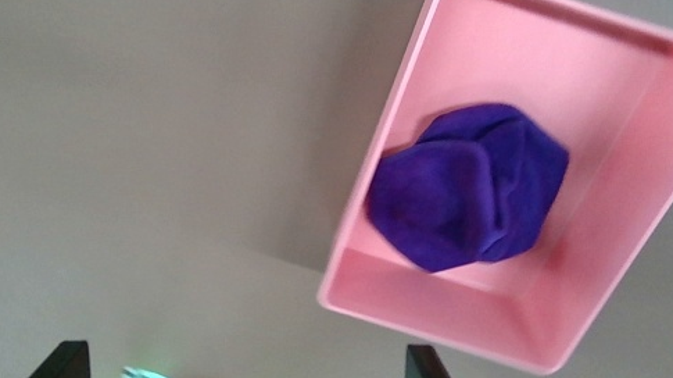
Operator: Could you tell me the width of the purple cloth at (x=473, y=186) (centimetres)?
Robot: 15.7 centimetres
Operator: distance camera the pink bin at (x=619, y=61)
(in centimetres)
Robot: 48.2 centimetres
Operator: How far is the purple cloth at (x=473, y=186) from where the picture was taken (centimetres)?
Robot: 50.2 centimetres
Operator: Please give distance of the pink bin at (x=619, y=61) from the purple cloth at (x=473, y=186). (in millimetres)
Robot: 171 millimetres
